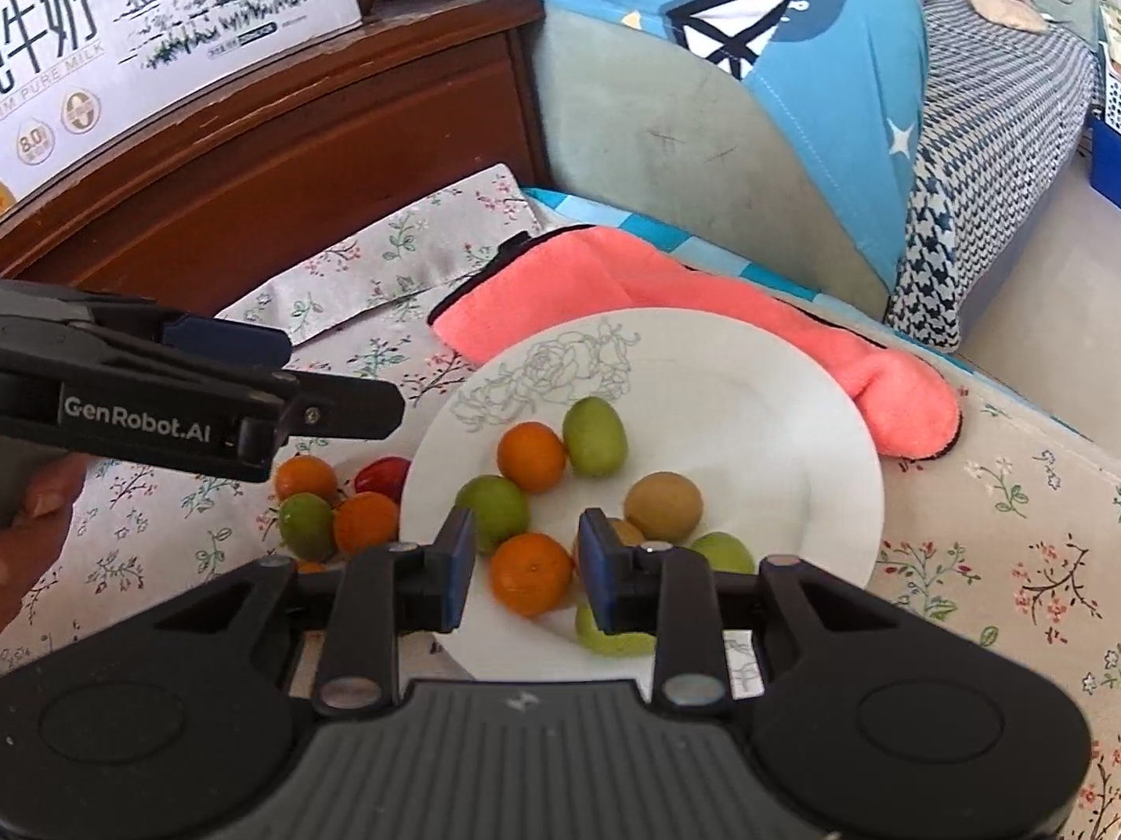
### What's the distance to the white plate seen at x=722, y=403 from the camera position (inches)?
10.2 inches

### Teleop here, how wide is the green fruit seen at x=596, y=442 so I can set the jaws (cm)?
2.5 centimetres

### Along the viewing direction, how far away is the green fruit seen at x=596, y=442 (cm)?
23.6 centimetres

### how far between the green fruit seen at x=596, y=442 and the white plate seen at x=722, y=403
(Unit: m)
0.069 metres

